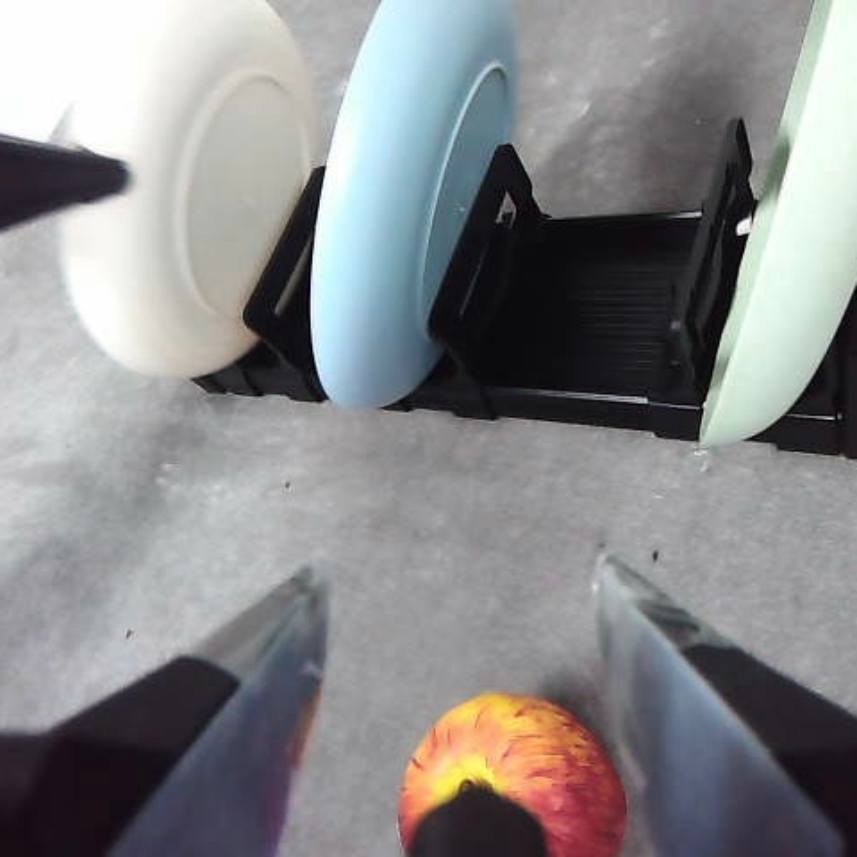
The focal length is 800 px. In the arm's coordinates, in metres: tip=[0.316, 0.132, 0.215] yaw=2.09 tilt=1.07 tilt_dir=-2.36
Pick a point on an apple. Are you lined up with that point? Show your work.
Apple: at (513, 745)
Spot straight below the gripper: (704, 813)
Offset right in the picture ≈ -0.046 m
Offset up in the picture ≈ 0.012 m
Picture right, in the arm's axes = (cos(yaw), sin(yaw)) = (cos(2.09), sin(2.09)) = (-0.496, 0.868)
Picture up, in the arm's axes = (-sin(yaw), cos(yaw)) = (-0.868, -0.496)
Move = offset right · picture right + offset up · picture up = -0.046 · (-0.496, 0.868) + 0.012 · (-0.868, -0.496) = (0.012, -0.046) m
Target = tip + move = (0.316, 0.132) + (0.012, -0.046) = (0.328, 0.086) m
Length of the move = √(0.012² + (-0.046)²) = 0.048 m
Lined up (within 0.02 m)? 0.048 ≥ 0.02, so no
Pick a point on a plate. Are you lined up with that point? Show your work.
Plate: at (425, 116)
Spot straight below the gripper: (704, 813)
Offset right in the picture ≈ -0.027 m
Offset up in the picture ≈ 0.188 m
Picture right, in the arm's axes = (cos(yaw), sin(yaw)) = (cos(2.09), sin(2.09)) = (-0.496, 0.868)
Picture up, in the arm's axes = (-sin(yaw), cos(yaw)) = (-0.868, -0.496)
Move = offset right · picture right + offset up · picture up = -0.027 · (-0.496, 0.868) + 0.188 · (-0.868, -0.496) = (-0.150, -0.117) m
Target = tip + move = (0.316, 0.132) + (-0.150, -0.117) = (0.166, 0.015) m
Length of the move = √((-0.150)² + (-0.117)²) = 0.190 m
Lined up (within 0.02 m)? 0.190 ≥ 0.02, so no
